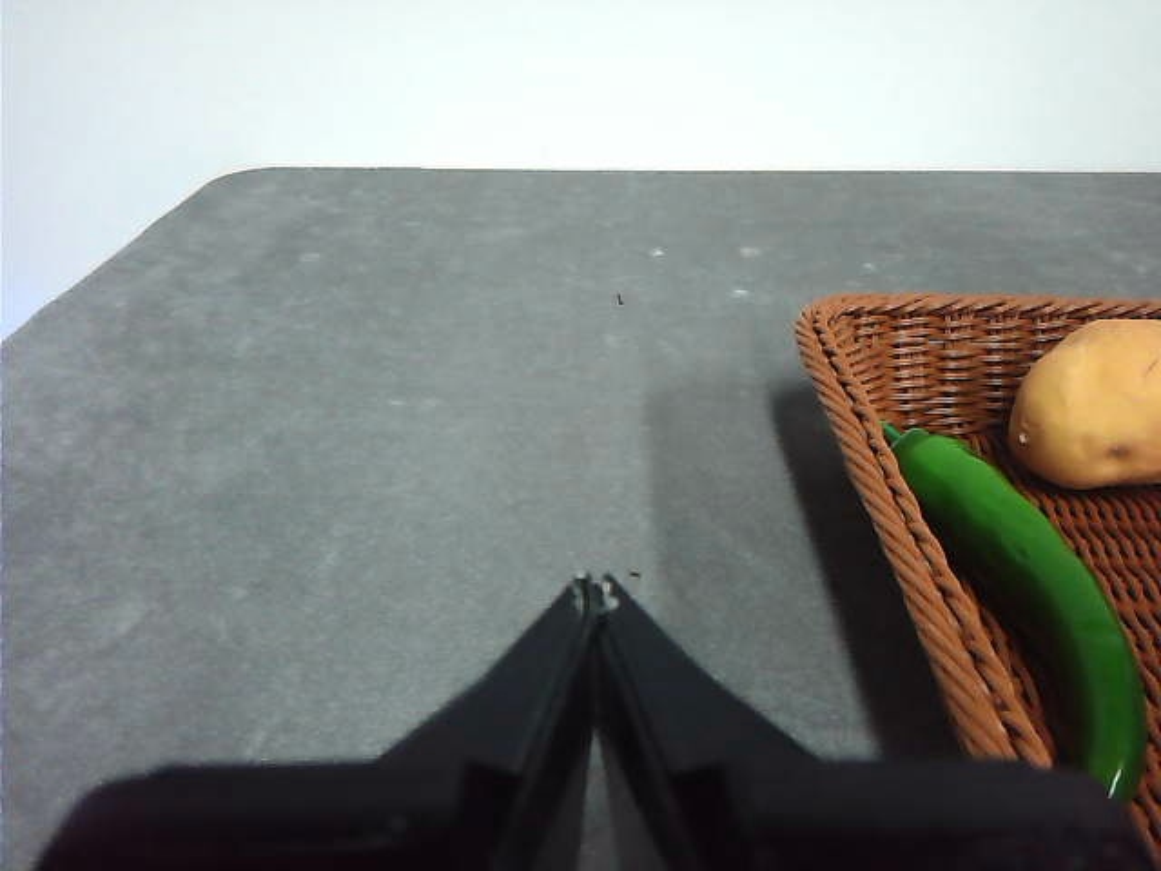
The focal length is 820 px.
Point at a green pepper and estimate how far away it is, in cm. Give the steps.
Pixel: (1025, 588)
Opposite edges: (998, 616), (1087, 568)
Size in pixels = √((1087 − 998)² + (616 − 568)²) = 101 px
Actual size ≈ 3.2 cm
Depth = focal length × actual size ÷ size in pixels = 820 × 3.2 ÷ 101 = 26.0 cm
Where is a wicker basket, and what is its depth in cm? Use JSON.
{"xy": [853, 389], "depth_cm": 29.6}
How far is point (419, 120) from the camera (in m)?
0.71
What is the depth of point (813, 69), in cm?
69.6
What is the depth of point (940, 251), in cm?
57.9
